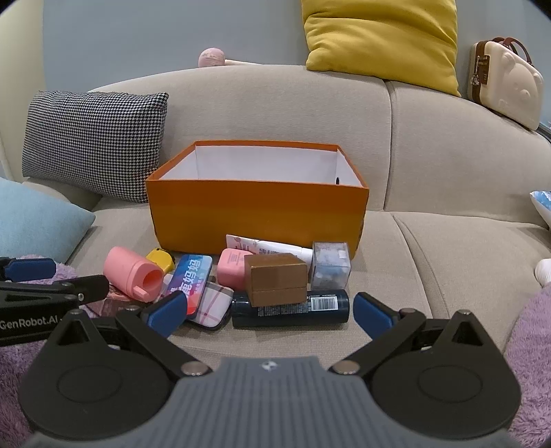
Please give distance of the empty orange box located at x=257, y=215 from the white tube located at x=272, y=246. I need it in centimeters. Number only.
4.3

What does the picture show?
A black gripper reaches toward a beige sofa holding an open orange box, a group of small items and several cushions.

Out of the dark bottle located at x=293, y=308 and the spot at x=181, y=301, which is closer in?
spot at x=181, y=301

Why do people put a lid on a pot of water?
A lid traps heat so the water boils faster.

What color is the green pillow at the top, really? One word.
Yellow.

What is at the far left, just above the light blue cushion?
It is a black-and-white patterned cushion.

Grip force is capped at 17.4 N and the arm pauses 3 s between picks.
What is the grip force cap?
The grip force is capped at 17.4 N.

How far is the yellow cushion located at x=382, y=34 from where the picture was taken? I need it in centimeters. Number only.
41.0

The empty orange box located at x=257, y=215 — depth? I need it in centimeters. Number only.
31.7

